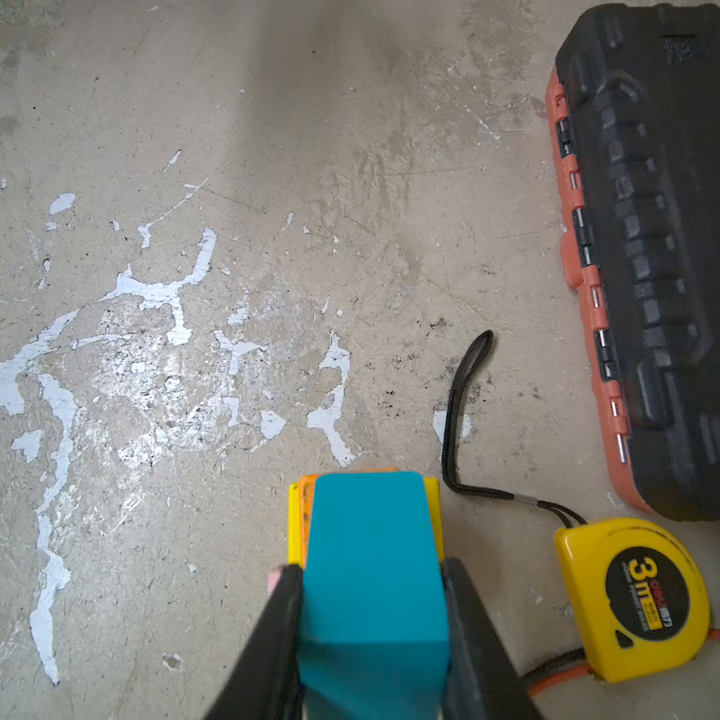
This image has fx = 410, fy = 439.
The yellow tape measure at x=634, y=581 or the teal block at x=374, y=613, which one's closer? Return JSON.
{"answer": "teal block"}
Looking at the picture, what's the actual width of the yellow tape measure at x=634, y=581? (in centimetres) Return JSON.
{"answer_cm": 5.7}
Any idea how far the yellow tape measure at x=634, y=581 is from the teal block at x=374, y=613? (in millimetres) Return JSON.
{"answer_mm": 161}
